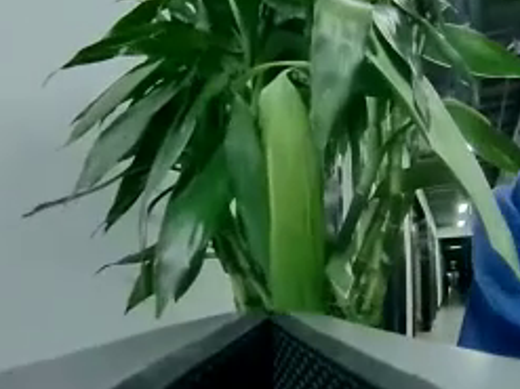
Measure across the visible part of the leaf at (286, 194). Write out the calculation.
True size: about 3.0 cm
Opposite edges: (268, 196), (320, 193)
Apparent size = sqrt((320 - 268)^2 + (196 - 193)^2) = 52 px
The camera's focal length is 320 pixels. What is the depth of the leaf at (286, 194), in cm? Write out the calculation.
Distance = focal length * true size / apparent size = 320 * 3.0 / 52 = 18.5 cm
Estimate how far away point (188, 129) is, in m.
0.232
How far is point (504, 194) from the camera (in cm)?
18.2
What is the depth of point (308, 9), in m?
0.360
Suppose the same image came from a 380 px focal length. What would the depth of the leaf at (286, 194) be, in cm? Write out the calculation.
Distance = focal length * true size / apparent size = 380 * 3.0 / 52 = 21.9 cm
